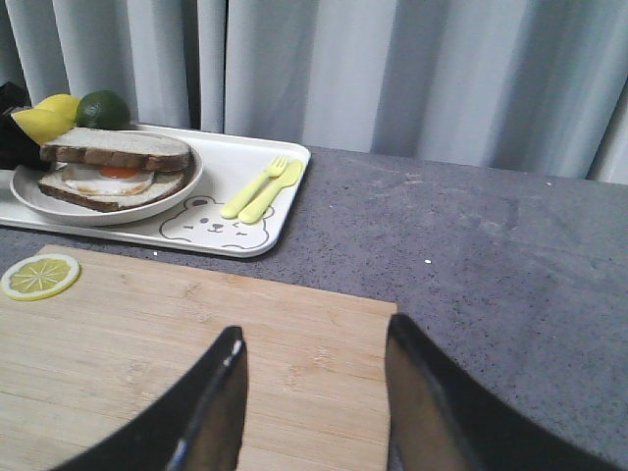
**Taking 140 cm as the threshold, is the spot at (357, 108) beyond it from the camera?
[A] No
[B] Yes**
[A]

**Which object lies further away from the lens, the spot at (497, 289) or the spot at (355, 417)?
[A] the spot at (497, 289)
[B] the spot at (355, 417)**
[A]

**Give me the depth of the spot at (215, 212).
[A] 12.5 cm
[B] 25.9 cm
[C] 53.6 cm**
[C]

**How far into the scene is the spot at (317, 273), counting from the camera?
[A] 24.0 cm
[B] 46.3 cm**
[B]

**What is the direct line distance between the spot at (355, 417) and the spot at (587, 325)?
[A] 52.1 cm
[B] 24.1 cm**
[B]

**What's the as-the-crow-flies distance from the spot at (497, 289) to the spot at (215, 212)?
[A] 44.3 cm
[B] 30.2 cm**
[B]

